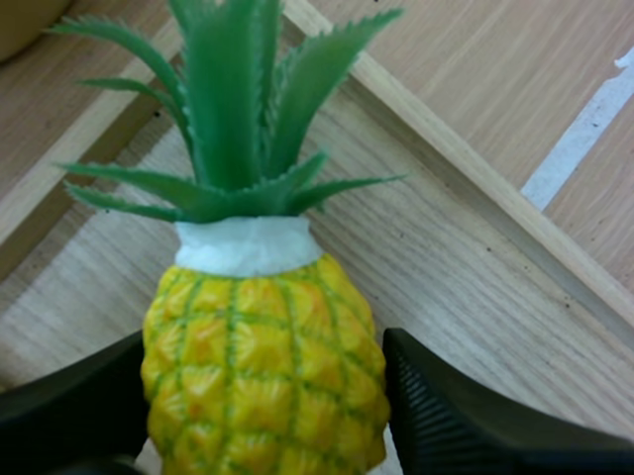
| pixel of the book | book not found |
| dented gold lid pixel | not in view |
| pineapple position in the image | column 263, row 367 |
